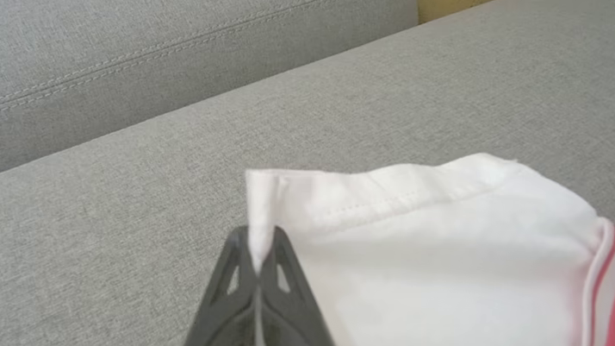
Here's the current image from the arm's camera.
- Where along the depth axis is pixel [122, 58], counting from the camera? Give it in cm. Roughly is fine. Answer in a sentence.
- Pixel [122, 58] is at a depth of 33 cm.
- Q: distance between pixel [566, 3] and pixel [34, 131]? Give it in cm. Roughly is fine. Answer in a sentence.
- Pixel [34, 131] lies at a distance from pixel [566, 3] of about 45 cm.
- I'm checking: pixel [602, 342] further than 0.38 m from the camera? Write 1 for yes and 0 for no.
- 0
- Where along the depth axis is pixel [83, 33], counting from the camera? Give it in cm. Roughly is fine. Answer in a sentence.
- From the viewpoint of this photo, pixel [83, 33] is 33 cm away.
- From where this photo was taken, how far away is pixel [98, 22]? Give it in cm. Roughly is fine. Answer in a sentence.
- Along the camera's viewing axis, pixel [98, 22] is 33 cm out.
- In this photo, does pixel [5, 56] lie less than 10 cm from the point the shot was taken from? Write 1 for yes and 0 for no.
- 0
